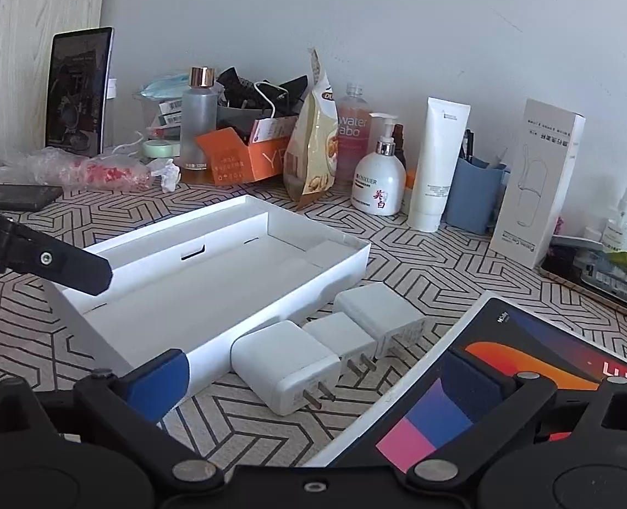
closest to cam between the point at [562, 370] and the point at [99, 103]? the point at [562, 370]
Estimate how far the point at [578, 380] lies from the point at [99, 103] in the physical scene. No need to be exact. 72 centimetres
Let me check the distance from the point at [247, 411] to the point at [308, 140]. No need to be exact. 38 centimetres
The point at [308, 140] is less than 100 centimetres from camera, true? yes
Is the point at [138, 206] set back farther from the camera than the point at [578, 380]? yes
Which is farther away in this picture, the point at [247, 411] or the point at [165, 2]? the point at [165, 2]
